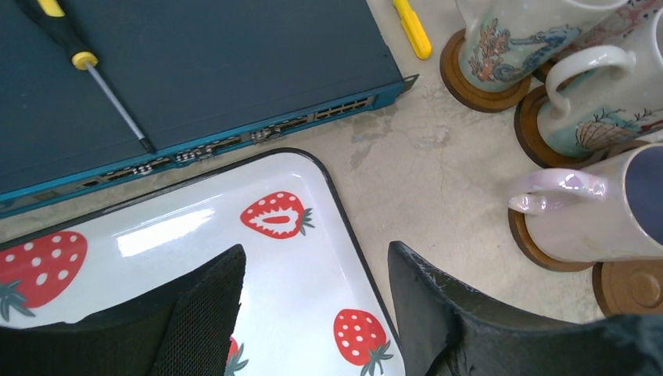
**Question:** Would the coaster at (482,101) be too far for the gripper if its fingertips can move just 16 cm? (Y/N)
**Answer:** Y

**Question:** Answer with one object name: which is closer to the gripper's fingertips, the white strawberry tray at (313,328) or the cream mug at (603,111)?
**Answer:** white strawberry tray

